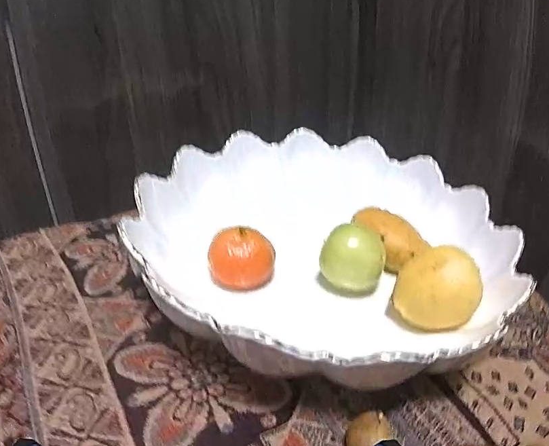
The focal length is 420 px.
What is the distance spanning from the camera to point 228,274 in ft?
0.93

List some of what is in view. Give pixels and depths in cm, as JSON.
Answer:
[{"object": "white scalloped ceramic bowl", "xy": [277, 170], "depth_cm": 39.1}, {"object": "oblong yellow-orange fruit", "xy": [391, 233], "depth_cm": 31.3}, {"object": "round yellow fruit", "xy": [436, 288], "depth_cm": 24.1}, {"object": "green round fruit", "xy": [352, 258], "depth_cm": 27.7}, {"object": "small orange mandarin", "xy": [241, 258], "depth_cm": 28.1}]

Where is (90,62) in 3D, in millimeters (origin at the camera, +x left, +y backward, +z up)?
(183, -394, 182)

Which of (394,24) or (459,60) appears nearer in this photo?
(459,60)

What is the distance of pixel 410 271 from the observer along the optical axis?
256 mm

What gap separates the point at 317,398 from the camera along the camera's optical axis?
22.7 centimetres

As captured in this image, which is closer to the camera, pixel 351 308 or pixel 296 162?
pixel 351 308

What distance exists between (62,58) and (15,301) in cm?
25.5

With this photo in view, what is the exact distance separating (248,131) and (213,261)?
29.9cm

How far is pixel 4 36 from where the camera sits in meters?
0.33

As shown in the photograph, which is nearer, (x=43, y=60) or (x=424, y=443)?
(x=424, y=443)

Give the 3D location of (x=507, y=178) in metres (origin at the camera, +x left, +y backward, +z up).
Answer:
(-0.266, -0.425, 0.066)

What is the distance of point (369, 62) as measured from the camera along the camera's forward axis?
1.853 ft

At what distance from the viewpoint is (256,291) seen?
0.29 m

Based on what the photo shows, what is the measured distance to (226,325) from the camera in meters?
0.18

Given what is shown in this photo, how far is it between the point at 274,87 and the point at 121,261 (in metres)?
0.32

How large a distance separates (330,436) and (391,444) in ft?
0.39

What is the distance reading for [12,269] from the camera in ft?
1.04
